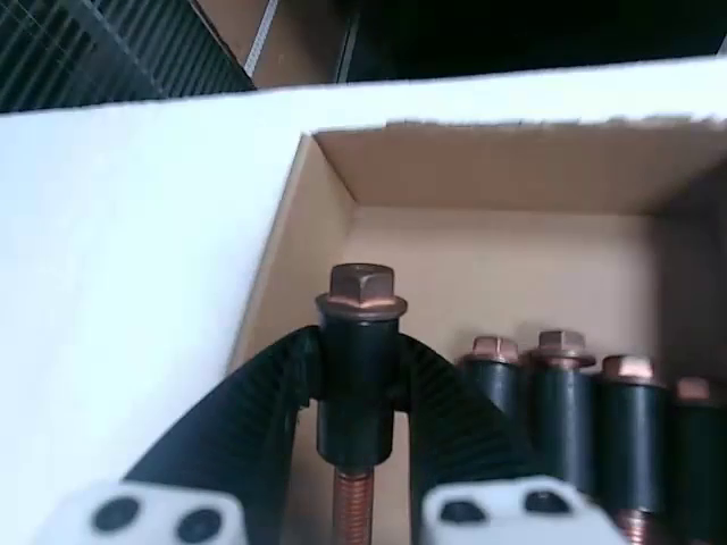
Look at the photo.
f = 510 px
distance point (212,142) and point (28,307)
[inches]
About 5.1 in, straight-line.
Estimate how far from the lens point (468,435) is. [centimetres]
Looks like 9.4 cm.
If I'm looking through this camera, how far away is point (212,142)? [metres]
0.285 m or so.
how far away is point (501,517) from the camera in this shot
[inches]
2.9 in from the camera.
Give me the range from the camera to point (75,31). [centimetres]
Point (75,31) sits about 84.3 cm away.
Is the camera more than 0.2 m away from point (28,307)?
yes
